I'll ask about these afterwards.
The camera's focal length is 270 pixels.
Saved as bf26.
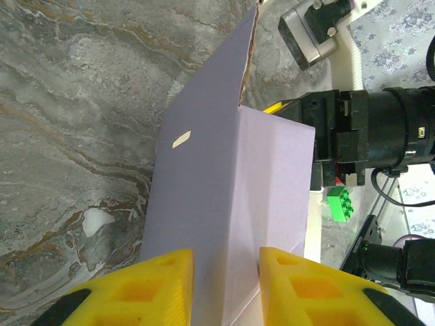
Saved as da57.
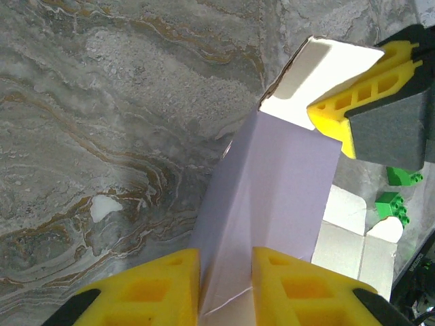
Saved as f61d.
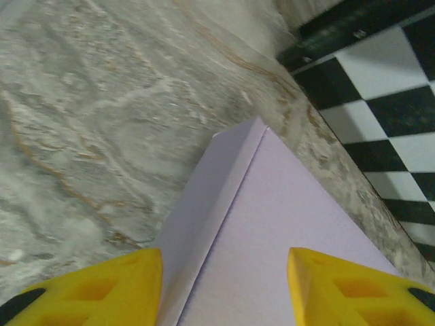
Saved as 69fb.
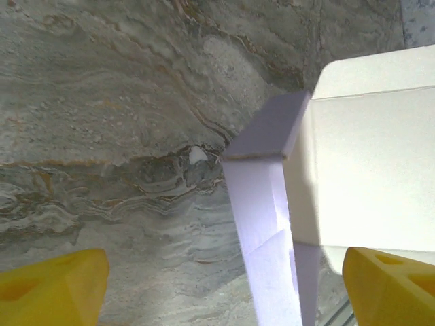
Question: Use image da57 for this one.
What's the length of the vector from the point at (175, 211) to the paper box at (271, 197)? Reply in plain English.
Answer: Roughly 13.9 cm in a straight line.

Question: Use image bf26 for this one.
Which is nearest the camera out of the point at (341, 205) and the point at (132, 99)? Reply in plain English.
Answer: The point at (132, 99).

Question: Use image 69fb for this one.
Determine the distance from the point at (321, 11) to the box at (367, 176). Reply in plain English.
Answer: About 27.9 cm, straight-line.

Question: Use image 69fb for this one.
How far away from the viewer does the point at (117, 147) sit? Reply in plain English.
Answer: 23.1 cm.

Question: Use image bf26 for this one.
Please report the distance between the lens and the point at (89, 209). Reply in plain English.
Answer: Its depth is about 18.6 cm.

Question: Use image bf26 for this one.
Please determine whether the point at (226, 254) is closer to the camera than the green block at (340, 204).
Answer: Yes

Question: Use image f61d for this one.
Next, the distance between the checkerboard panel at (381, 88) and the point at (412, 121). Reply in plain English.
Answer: approx 3.2 cm

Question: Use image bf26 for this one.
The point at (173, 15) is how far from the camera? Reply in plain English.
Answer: About 24.4 cm.

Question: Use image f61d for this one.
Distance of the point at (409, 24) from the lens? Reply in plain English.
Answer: I'd estimate 13.6 cm.

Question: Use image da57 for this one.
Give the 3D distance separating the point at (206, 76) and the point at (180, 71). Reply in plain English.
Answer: It's about 2.5 cm.

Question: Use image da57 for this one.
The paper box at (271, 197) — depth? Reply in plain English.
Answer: About 9.6 cm.

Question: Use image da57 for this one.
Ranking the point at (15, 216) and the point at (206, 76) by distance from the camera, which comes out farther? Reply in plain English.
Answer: The point at (206, 76) is deeper.

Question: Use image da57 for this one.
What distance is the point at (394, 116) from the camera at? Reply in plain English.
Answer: The point at (394, 116) sits about 12.9 cm away.

